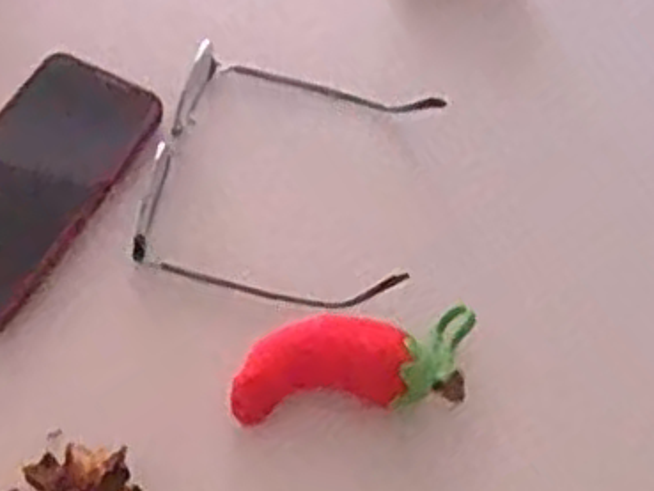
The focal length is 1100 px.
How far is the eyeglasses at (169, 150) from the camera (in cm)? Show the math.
Edges: (136, 211), (409, 274)
True size ≈ 15.5 cm
Apparent size = √((409 − 136)² + (274 − 211)²) = 280 px
Depth = focal length × true size ÷ apparent size = 1100 × 15.5 ÷ 280 = 60.9 cm
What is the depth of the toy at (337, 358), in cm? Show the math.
Edges: (233, 377), (460, 347)
True size ≈ 11.1 cm
Apparent size = √((460 − 233)² + (377 − 347)²) = 229 px
Depth = focal length × true size ÷ apparent size = 1100 × 11.1 ÷ 229 = 53.3 cm
